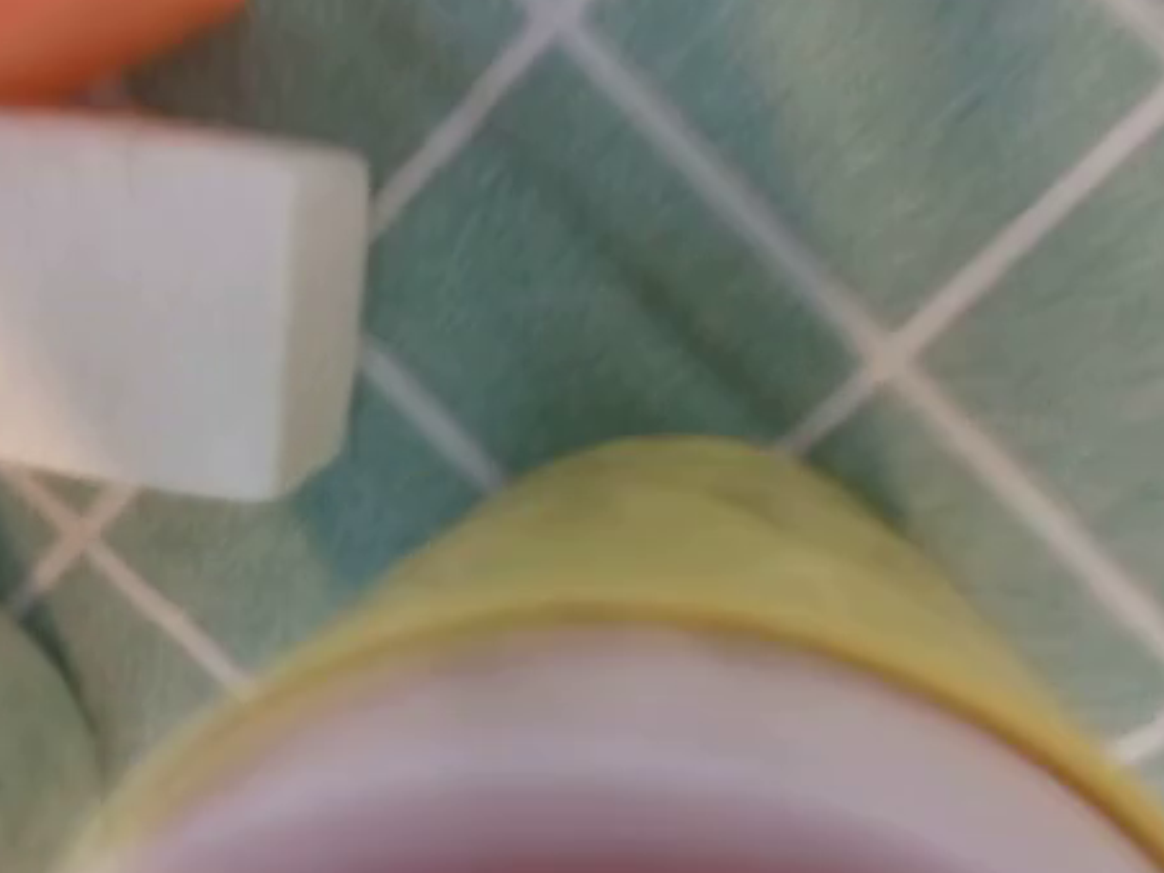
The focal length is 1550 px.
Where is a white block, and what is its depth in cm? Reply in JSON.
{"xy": [150, 287], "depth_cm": 15.2}
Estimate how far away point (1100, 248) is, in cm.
18.2
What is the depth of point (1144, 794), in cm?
18.0
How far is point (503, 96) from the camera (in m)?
0.186
